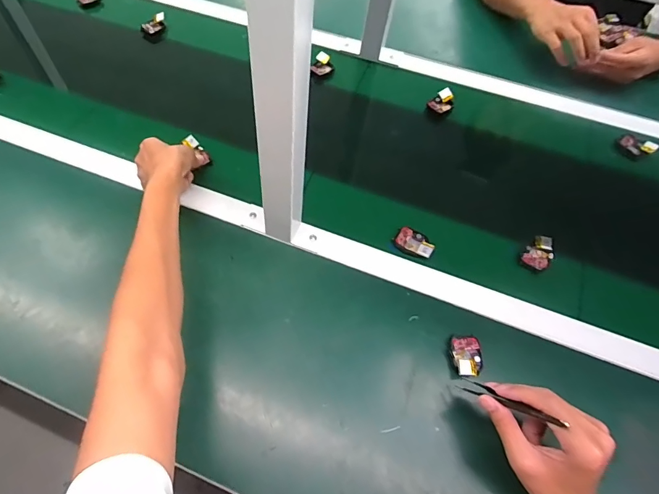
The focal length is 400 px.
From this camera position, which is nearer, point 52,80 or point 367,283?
point 367,283

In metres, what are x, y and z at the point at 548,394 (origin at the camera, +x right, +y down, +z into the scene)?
(0.204, 0.139, 0.395)

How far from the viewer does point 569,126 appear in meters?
0.732

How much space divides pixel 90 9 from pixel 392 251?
81.8 cm

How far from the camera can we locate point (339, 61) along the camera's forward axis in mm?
781

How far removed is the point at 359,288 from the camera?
21.00 inches

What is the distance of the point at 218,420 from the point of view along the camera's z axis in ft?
1.606

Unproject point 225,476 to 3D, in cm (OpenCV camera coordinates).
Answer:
(-12.4, 27.3, 46.6)

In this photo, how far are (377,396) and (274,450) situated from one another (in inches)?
5.62

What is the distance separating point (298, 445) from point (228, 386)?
0.113 m

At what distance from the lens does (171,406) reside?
31.4 cm

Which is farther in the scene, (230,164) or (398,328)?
(230,164)

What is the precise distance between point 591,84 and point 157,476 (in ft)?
3.336

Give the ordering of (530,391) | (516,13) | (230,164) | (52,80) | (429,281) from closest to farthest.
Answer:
(530,391)
(429,281)
(230,164)
(516,13)
(52,80)

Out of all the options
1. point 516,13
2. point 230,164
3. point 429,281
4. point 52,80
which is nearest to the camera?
point 429,281

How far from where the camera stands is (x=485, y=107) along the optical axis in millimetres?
795

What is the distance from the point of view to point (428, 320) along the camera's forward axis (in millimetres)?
526

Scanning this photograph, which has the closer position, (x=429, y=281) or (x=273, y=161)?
(x=273, y=161)

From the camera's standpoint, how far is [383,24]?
0.719 metres

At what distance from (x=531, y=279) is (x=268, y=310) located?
0.364 metres

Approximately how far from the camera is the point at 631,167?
2.313 feet

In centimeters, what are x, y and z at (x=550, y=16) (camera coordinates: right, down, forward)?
(38.8, -40.7, 74.5)

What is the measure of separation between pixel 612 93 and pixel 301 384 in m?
0.847
